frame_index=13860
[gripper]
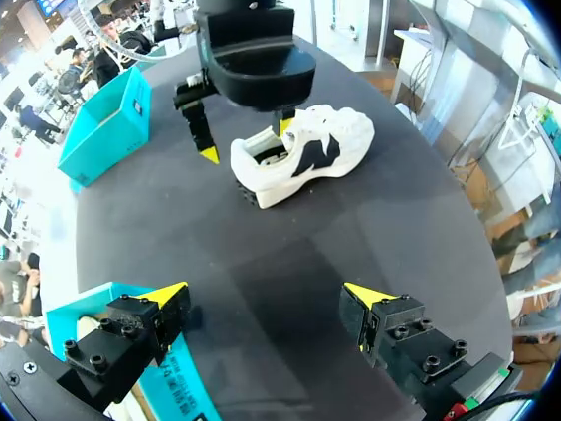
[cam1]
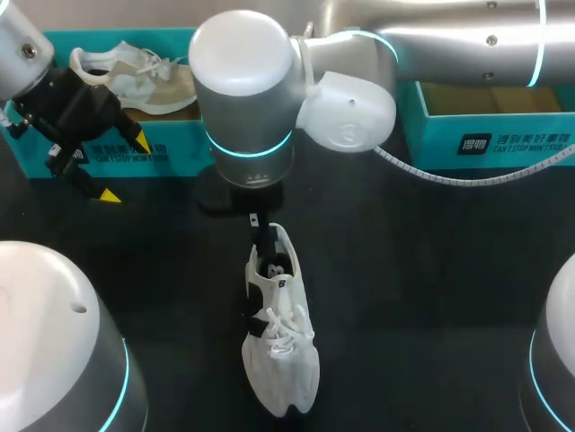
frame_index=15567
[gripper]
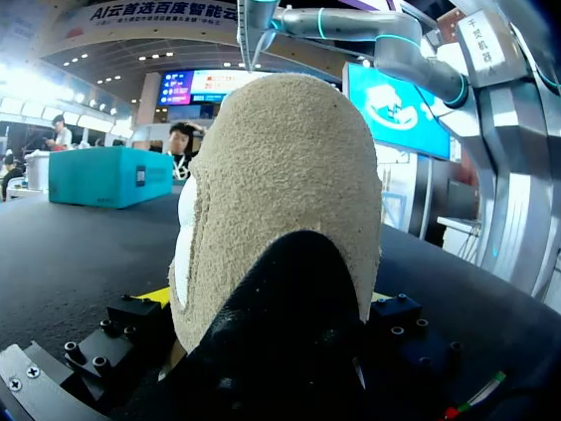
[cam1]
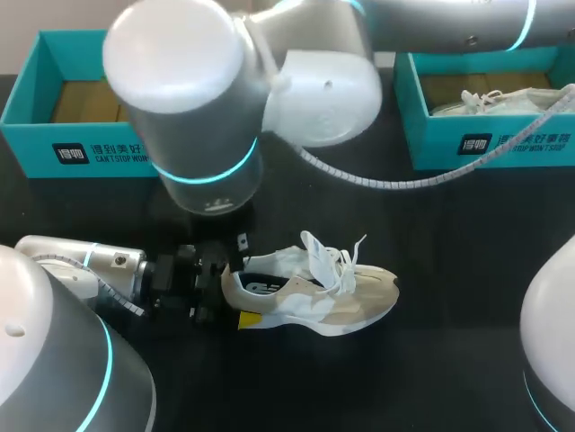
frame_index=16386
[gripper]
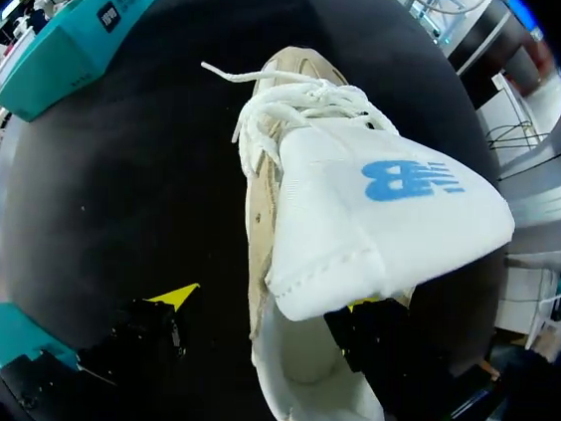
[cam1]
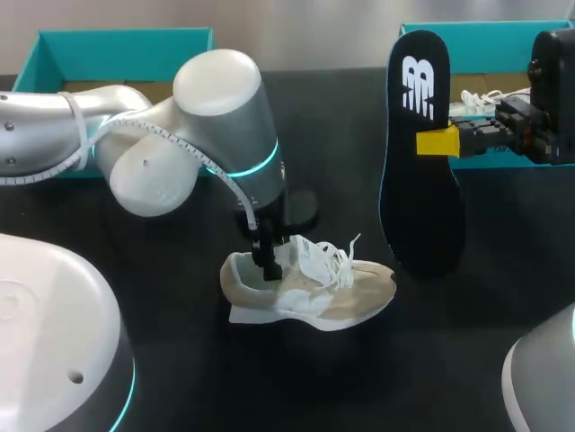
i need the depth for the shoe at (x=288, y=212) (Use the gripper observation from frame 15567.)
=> 2.1 inches.
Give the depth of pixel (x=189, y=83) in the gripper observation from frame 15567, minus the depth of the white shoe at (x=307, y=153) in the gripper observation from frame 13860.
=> 212.5 inches.
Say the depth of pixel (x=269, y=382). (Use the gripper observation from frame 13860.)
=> 10.1 inches.
